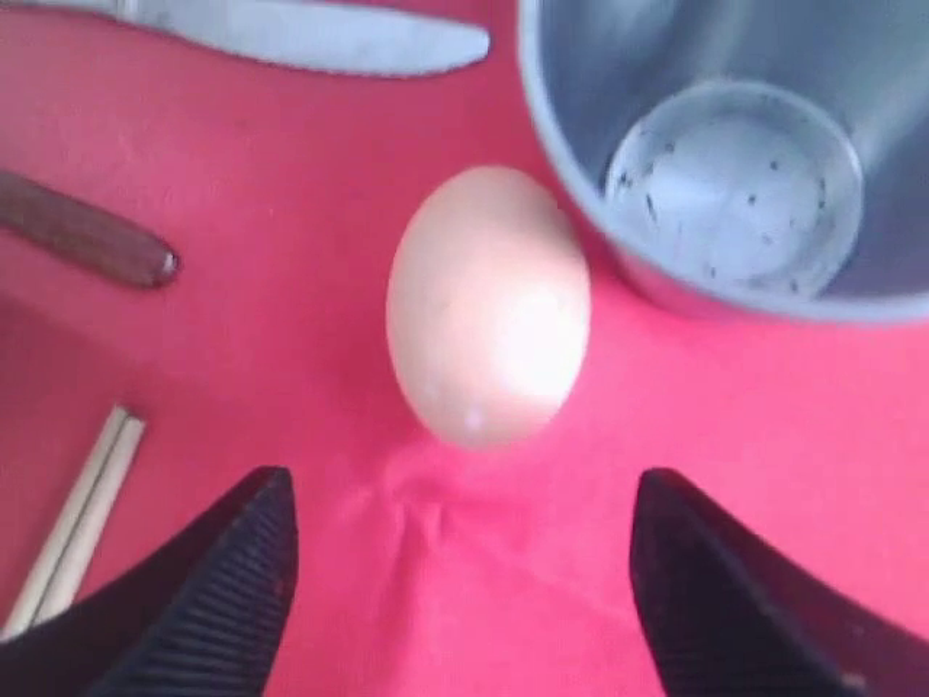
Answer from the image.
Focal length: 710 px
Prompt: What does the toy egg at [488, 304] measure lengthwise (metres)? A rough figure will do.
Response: It's about 0.06 m long.

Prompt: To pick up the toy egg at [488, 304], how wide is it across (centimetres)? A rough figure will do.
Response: About 4 cm, judging by the image.

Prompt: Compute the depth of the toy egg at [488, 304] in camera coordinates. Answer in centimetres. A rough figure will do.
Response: Somewhere near 13 cm.

